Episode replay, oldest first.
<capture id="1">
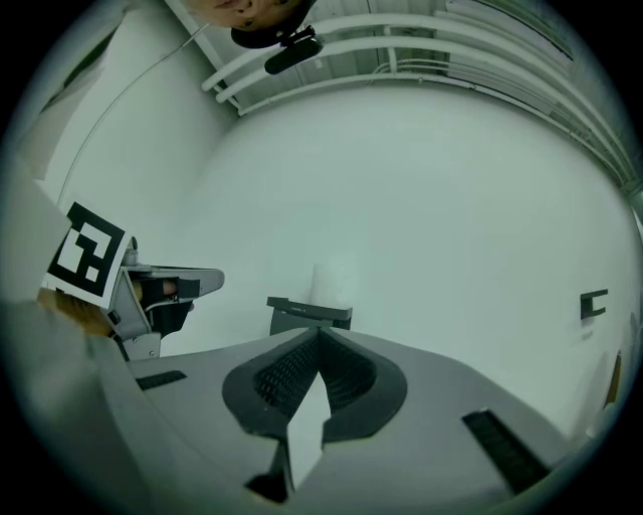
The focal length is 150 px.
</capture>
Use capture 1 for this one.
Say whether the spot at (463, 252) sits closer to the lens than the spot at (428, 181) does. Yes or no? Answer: Yes
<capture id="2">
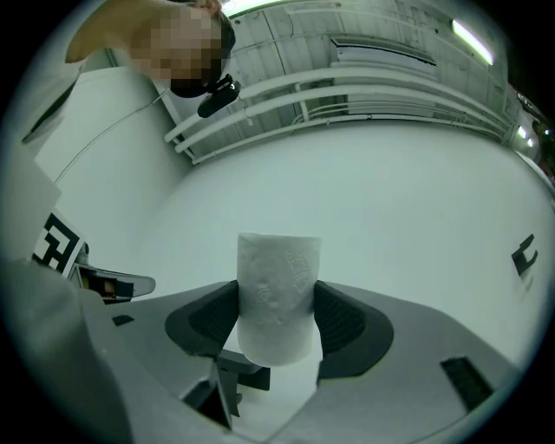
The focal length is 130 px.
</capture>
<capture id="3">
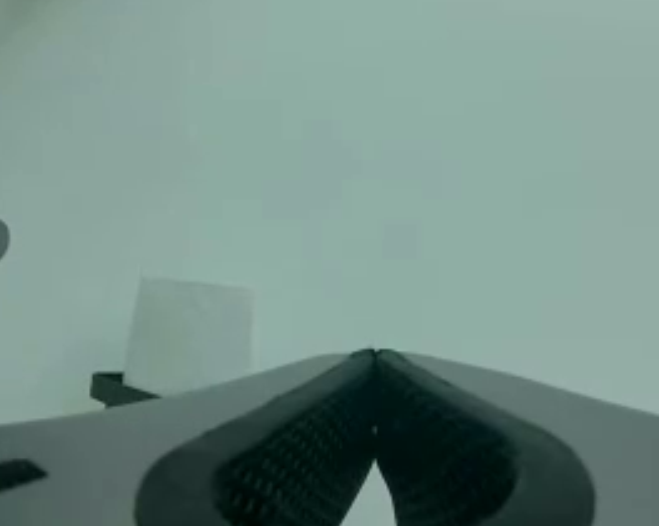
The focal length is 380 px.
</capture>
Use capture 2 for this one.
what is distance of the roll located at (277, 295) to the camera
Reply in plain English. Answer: About 8.8 cm from the camera.
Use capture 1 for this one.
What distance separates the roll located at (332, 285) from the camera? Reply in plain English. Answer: It's roughly 34.2 cm from the lens.
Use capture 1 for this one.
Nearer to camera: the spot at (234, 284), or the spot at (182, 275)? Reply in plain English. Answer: That would be the spot at (182, 275).
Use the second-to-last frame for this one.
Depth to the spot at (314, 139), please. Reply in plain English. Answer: Maybe 85.5 cm.
